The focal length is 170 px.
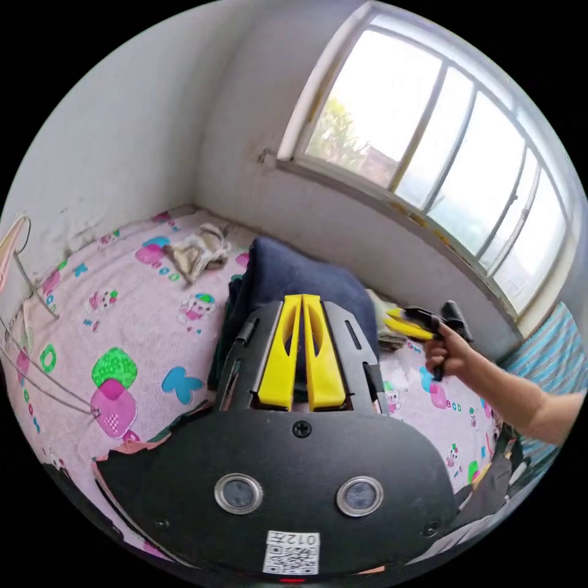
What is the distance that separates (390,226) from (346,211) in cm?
31.2

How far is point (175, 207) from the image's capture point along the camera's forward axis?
3.977 ft

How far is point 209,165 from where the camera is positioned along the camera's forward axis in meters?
1.082

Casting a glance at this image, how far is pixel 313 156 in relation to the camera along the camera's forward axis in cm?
105.4

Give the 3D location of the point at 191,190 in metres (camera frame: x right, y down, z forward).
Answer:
(-0.980, -1.012, 1.237)

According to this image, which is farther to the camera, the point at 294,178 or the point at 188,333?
the point at 294,178

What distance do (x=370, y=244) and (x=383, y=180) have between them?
52.9 centimetres

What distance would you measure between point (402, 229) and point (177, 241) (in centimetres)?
147.6

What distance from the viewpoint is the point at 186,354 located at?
20.08 inches

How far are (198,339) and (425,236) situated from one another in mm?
1404

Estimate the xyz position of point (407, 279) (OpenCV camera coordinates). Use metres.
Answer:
(0.822, -0.149, 1.122)

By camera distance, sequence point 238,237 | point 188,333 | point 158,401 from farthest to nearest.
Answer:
point 238,237, point 188,333, point 158,401

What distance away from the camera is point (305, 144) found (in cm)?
101.2

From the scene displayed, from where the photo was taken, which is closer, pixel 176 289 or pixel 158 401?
pixel 158 401

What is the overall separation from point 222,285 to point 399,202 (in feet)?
4.204

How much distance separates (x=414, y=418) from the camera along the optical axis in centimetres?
59.7

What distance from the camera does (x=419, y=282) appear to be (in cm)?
109.5

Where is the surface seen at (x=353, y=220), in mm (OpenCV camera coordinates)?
(378, -523, 1041)

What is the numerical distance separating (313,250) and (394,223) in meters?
0.608

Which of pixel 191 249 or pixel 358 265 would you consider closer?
pixel 191 249

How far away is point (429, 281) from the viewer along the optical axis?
106.5 cm

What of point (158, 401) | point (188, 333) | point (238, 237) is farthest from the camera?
point (238, 237)

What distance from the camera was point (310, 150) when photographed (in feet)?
3.431
